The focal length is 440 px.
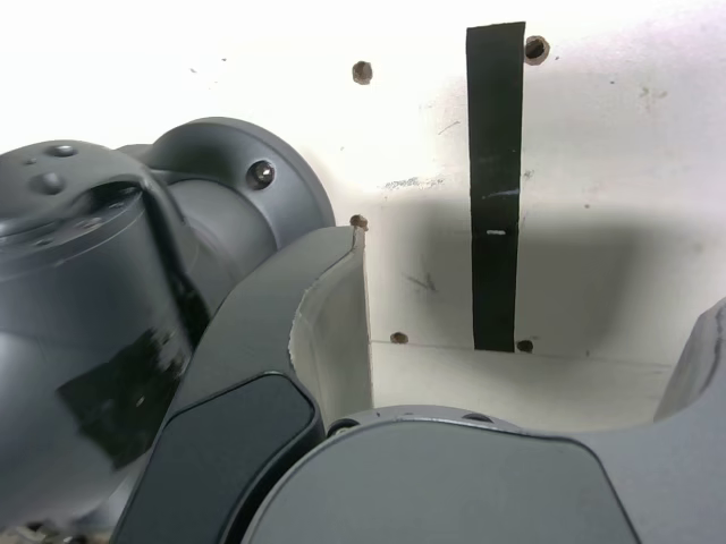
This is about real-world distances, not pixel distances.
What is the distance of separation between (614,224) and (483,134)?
0.065m

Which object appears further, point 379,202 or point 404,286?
point 404,286

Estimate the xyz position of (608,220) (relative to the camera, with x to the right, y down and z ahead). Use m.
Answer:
(0.101, -0.021, 0.179)

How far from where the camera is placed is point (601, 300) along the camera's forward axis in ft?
0.650

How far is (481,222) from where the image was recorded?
19.5 centimetres

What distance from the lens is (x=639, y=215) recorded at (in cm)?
17.5

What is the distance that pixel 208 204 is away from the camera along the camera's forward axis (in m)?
0.179

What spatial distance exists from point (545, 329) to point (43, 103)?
0.909ft

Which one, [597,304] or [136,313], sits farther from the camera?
[597,304]

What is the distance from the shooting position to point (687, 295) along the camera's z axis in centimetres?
18.6

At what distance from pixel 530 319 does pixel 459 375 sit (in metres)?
0.054

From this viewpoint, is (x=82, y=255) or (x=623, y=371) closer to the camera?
(x=82, y=255)

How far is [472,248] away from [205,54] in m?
0.144

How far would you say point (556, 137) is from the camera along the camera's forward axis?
0.168 m

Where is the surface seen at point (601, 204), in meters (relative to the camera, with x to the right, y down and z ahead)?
(0.097, -0.027, 0.176)

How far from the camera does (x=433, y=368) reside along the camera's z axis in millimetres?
247

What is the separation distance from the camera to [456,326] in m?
0.228

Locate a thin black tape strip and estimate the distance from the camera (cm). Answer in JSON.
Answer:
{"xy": [496, 187], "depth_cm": 18.5}
